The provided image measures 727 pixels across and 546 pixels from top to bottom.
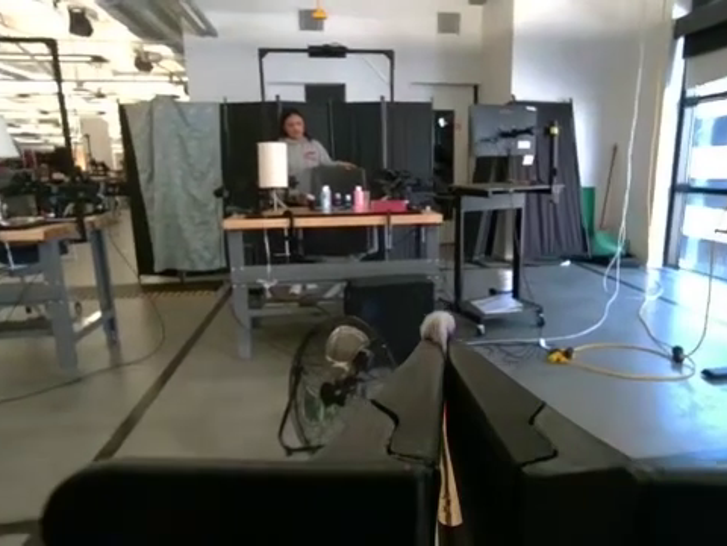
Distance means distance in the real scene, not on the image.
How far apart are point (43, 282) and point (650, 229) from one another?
193.58 inches

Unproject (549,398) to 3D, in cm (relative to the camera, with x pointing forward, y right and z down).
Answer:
(232.2, 90.4, 60.9)

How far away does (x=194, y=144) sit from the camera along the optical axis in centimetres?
460.1

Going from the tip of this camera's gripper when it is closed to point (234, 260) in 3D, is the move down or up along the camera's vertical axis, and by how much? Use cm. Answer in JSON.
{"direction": "up", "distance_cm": 9.3}

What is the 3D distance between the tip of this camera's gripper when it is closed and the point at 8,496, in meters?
2.22

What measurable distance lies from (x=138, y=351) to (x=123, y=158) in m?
2.27

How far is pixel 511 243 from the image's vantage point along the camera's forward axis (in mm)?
3726

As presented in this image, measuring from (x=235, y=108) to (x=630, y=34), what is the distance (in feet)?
12.20

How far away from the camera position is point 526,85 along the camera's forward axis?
4534 mm

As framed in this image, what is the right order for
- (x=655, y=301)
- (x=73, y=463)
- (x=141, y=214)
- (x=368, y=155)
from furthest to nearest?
(x=141, y=214)
(x=368, y=155)
(x=655, y=301)
(x=73, y=463)

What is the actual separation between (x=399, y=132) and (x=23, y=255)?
9.608ft

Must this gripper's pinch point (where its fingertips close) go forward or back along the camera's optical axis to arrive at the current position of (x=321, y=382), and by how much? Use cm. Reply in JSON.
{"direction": "forward", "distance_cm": 165.2}

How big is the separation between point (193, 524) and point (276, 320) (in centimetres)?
344.9

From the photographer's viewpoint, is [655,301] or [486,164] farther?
[655,301]

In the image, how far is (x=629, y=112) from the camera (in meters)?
4.58

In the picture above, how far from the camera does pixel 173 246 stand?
15.346 feet

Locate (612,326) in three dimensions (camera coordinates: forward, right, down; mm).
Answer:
(3243, 1708, 369)

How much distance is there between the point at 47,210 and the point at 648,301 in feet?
13.62

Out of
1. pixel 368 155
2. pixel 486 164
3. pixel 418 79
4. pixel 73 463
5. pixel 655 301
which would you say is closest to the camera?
pixel 73 463

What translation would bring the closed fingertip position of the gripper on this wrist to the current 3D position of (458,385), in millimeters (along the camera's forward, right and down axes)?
(-23, 0, 0)

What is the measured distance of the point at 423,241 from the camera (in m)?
2.85

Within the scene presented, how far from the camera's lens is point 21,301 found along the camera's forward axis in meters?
2.62

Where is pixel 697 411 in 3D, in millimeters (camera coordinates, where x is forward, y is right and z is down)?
(2138, 1537, 638)

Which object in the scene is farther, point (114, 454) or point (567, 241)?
point (567, 241)

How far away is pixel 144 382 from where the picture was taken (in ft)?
8.70

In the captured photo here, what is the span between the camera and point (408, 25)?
198.14 inches

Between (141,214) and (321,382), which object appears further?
(141,214)
